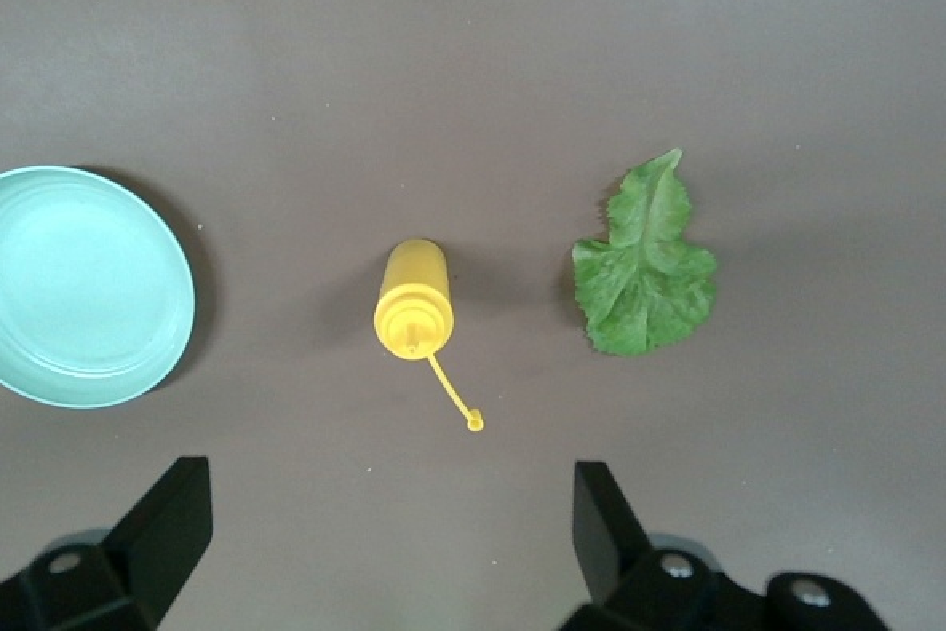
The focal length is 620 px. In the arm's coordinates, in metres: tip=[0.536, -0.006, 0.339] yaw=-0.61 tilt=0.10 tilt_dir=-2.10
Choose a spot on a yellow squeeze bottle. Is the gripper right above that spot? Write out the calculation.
Yellow squeeze bottle: pixel (414, 307)
Where the gripper would land: (417, 235)
Gap right in the image ≈ 0.000 m
Gap up in the image ≈ -0.014 m
Image right, in the arm's axes = (cos(yaw), sin(yaw)) = (cos(-0.61), sin(-0.61)) = (0.820, -0.573)
Image up, in the arm's axes = (-sin(yaw), cos(yaw)) = (0.573, 0.820)
Move = gap right * image right + gap up * image up = 0.000 * (0.820, -0.573) + (-0.014) * (0.573, 0.820) = (-0.008, -0.011) m
New position = tip + move = (0.536, -0.006) + (-0.008, -0.011) = (0.528, -0.017) m
Distance to move = sqrt((-0.008)^2 + (-0.011)^2) = 0.014 m
Lined up (within 0.02 m)? 0.014 < 0.02, so yes
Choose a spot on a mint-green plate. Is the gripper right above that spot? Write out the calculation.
Mint-green plate: pixel (63, 280)
Where the gripper would land: (417, 235)
Gap right in the image ≈ -0.287 m
Gap up in the image ≈ -0.033 m
Image right, in the arm's axes = (cos(yaw), sin(yaw)) = (cos(-0.61), sin(-0.61)) = (0.820, -0.573)
Image up, in the arm's axes = (-sin(yaw), cos(yaw)) = (0.573, 0.820)
Move = gap right * image right + gap up * image up = -0.287 * (0.820, -0.573) + (-0.033) * (0.573, 0.820) = (-0.254, 0.137) m
New position = tip + move = (0.536, -0.006) + (-0.254, 0.137) = (0.282, 0.131) m
Distance to move = sqrt((-0.254)^2 + 0.137^2) = 0.289 m
Lined up (within 0.02 m)? 0.289 >= 0.02, so no
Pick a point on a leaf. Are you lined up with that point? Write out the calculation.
Leaf: pixel (646, 288)
Where the gripper would land: (417, 235)
Gap right in the image ≈ 0.185 m
Gap up in the image ≈ -0.045 m
Image right, in the arm's axes = (cos(yaw), sin(yaw)) = (cos(-0.61), sin(-0.61)) = (0.820, -0.573)
Image up, in the arm's axes = (-sin(yaw), cos(yaw)) = (0.573, 0.820)
Move = gap right * image right + gap up * image up = 0.185 * (0.820, -0.573) + (-0.045) * (0.573, 0.820) = (0.126, -0.143) m
New position = tip + move = (0.536, -0.006) + (0.126, -0.143) = (0.662, -0.149) m
Distance to move = sqrt(0.126^2 + (-0.143)^2) = 0.191 m
Lined up (within 0.02 m)? 0.191 >= 0.02, so no
